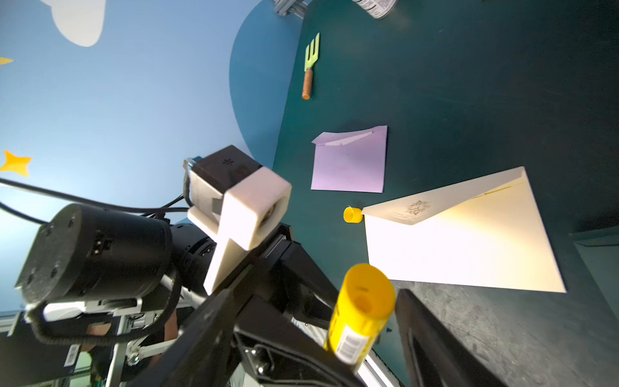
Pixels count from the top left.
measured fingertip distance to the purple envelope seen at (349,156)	37.2 cm.
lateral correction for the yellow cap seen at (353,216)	Right.
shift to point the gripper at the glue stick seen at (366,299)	Right: 2.0 cm and up: 0.1 cm.
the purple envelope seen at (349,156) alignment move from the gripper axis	Right: 7.4 cm and down: 6.8 cm.
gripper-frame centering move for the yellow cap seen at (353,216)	Right: 7.2 cm and down: 13.8 cm.
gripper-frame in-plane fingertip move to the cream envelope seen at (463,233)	Right: 17.9 cm and down: 8.1 cm.
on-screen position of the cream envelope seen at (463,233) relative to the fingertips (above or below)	Above.
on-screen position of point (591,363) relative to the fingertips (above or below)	Below.
